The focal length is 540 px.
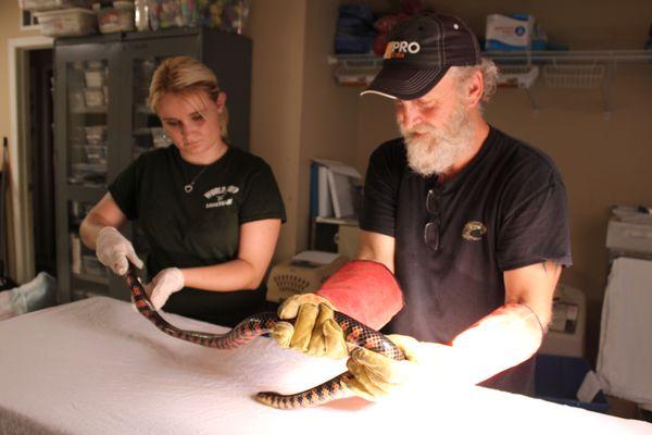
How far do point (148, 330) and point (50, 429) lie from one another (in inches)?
18.5

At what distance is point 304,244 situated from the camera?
11.3ft

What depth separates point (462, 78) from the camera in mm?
1271

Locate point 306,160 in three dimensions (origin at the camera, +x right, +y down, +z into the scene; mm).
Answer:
(-117, -350, 3338)

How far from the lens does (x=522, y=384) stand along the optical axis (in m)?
1.43

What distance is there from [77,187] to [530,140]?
3.01 m

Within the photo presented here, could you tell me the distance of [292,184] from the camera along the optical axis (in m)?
3.29

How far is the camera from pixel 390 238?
1487mm

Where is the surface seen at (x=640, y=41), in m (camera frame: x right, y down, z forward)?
(1.78, -0.99, 3.08)

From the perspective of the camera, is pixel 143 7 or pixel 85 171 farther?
pixel 85 171

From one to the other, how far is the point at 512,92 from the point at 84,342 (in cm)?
291

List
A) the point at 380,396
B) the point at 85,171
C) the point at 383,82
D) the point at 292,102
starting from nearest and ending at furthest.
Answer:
the point at 380,396 → the point at 383,82 → the point at 292,102 → the point at 85,171

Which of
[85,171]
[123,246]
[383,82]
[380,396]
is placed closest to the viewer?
[380,396]

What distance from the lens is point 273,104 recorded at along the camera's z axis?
329cm

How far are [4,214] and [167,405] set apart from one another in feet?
14.9

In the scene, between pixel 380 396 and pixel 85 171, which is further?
pixel 85 171

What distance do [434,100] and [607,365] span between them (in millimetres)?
2231

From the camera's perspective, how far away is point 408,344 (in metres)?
1.01

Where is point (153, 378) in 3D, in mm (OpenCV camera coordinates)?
(-365, 342, 1154)

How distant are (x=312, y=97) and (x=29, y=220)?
3.02 m

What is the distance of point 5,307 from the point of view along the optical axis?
6.68 feet

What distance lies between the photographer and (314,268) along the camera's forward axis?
2971 millimetres

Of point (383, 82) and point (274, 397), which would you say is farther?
point (383, 82)
